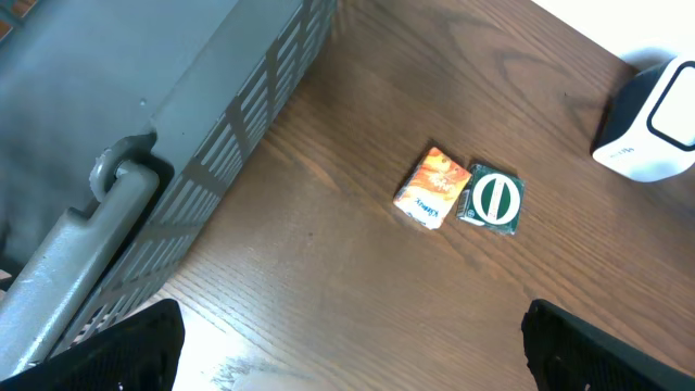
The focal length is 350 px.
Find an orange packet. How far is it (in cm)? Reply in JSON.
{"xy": [428, 194], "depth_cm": 36.9}
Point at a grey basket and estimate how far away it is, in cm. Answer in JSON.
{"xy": [167, 167], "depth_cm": 16.9}
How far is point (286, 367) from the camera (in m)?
0.354
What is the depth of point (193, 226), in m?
0.295
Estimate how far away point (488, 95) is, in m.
0.431
